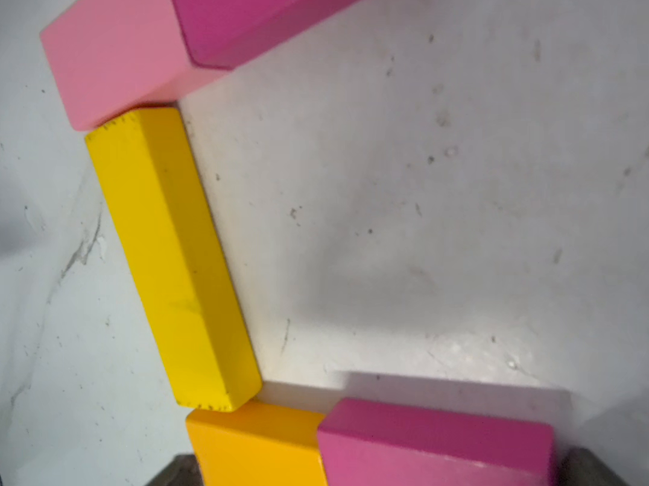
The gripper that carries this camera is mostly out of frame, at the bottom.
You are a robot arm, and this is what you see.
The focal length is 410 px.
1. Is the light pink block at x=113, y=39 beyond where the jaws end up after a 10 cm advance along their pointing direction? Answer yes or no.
No
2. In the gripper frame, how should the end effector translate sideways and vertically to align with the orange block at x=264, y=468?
It's 3.7 cm left and 2.8 cm down.
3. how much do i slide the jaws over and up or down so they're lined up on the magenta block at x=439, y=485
Approximately 1.4 cm right and 0.5 cm down.
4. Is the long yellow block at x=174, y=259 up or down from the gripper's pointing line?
It's up in the gripper's frame.
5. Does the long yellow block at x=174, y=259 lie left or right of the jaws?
Hmm, left.
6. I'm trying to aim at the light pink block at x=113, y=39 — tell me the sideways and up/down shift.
Approximately 7.2 cm left and 8.5 cm up.
